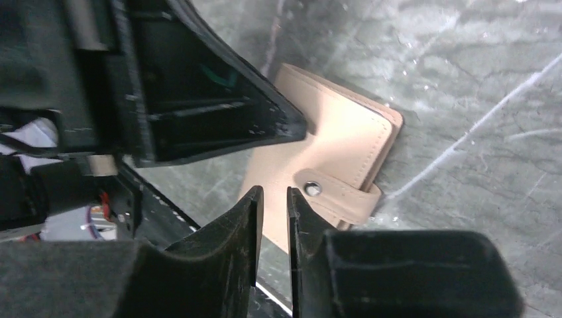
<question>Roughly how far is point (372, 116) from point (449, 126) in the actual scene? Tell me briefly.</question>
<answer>A string stretched from point (372, 116) to point (449, 126) would measure 3.6 centimeters.</answer>
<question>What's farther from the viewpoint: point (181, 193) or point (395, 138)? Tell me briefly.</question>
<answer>From the camera's viewpoint, the farther of point (181, 193) and point (395, 138) is point (181, 193).</answer>
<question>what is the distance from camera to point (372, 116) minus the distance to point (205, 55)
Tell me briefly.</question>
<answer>The extra depth of point (372, 116) over point (205, 55) is 2.0 centimeters.</answer>
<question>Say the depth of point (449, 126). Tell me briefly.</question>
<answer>In this image, the depth of point (449, 126) is roughly 13.6 centimeters.</answer>
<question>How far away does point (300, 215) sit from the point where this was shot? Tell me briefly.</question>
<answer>Relative to the camera, point (300, 215) sits at a depth of 9.9 centimeters.</answer>
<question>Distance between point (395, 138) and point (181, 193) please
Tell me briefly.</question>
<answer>A straight line from point (395, 138) to point (181, 193) would be 21.2 centimeters long.</answer>
